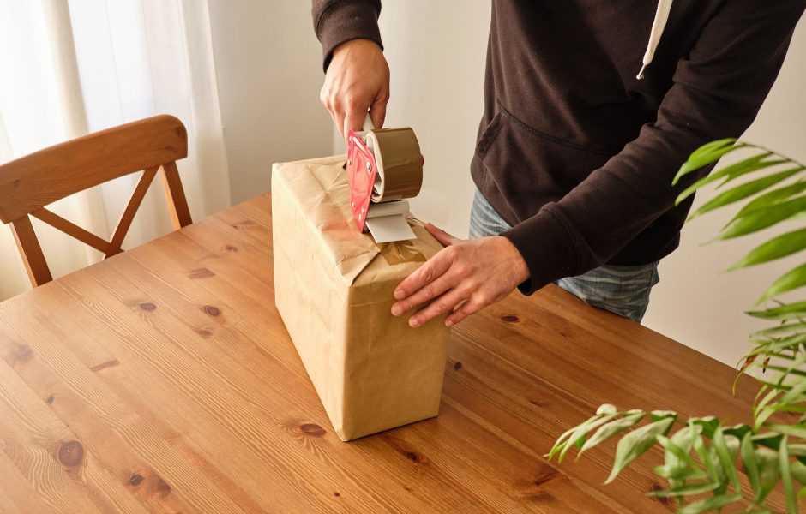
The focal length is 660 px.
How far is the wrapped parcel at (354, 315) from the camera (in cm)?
86.0
